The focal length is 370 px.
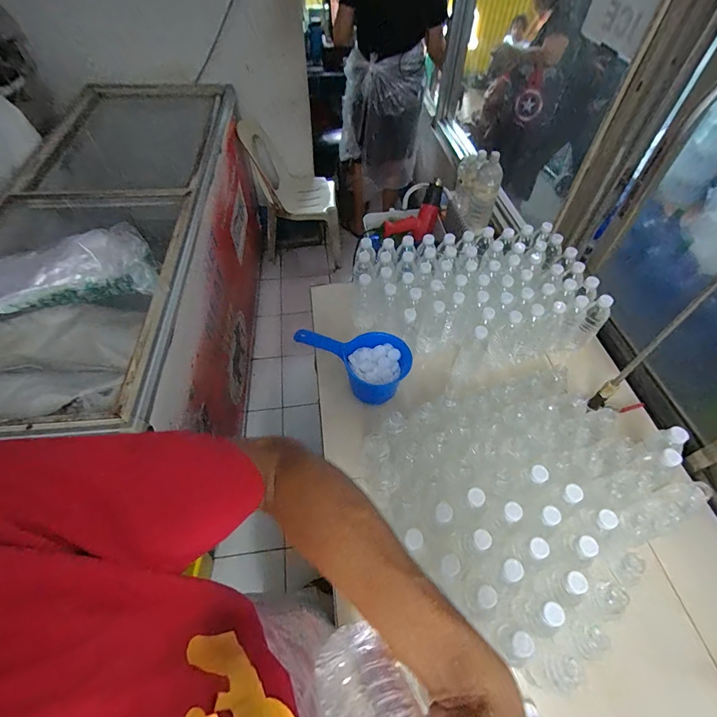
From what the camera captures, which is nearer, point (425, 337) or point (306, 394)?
point (425, 337)

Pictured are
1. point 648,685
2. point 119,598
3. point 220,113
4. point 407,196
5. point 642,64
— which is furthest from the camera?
point 220,113

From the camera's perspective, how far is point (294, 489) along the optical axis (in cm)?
32.9

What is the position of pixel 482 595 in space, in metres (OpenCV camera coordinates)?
(0.171, 0.325, 0.511)

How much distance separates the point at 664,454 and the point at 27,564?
828 mm

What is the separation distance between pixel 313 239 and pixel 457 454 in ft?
6.768

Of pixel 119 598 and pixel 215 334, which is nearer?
pixel 119 598

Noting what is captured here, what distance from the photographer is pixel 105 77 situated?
5.531ft

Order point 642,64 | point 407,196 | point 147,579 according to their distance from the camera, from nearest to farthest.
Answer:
point 147,579 → point 642,64 → point 407,196

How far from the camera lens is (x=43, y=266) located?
38.64 inches

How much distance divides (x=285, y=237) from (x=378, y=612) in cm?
239.2

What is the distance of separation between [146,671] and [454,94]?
262.0cm

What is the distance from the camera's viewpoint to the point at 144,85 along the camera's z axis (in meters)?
1.813

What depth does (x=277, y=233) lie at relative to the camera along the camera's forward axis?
7.793 ft

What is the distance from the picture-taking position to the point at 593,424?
693 mm

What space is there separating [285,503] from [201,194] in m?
1.233

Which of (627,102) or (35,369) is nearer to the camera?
(627,102)

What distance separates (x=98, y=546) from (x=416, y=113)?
2.344 meters

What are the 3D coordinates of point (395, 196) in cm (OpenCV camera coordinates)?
(22.7, -100.6, 230.5)

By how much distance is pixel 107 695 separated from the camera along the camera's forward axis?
0.619 feet

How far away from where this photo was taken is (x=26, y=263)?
0.990 metres

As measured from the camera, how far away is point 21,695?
16.2cm

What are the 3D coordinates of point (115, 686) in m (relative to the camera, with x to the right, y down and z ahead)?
(-0.126, 0.170, 0.193)
